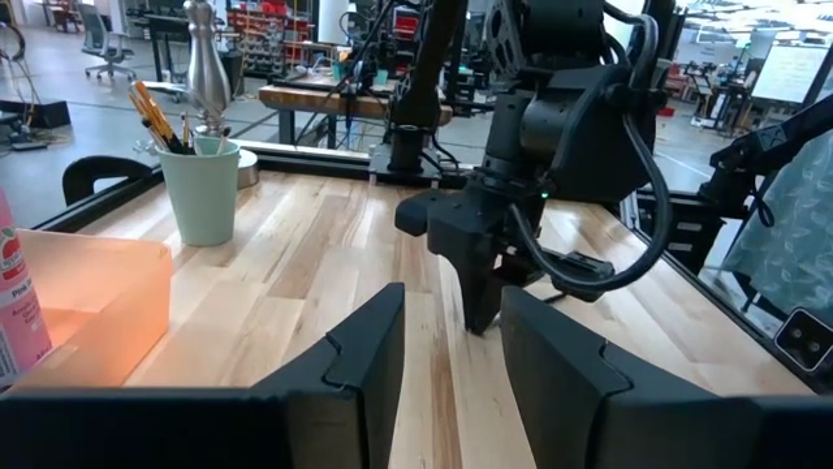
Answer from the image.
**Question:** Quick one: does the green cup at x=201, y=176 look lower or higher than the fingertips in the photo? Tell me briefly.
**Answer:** The green cup at x=201, y=176 is higher in the photo.

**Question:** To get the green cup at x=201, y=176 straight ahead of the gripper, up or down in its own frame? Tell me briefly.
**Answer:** Move down.

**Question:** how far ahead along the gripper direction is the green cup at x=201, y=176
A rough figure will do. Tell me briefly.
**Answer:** 33 cm from the fingertips.

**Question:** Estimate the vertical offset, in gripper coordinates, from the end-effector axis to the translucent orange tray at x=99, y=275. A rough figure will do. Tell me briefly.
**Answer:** It's 9 cm down.

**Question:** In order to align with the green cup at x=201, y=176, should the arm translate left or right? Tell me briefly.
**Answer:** left

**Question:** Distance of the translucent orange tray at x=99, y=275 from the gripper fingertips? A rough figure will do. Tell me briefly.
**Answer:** I'd put it at 36 cm.

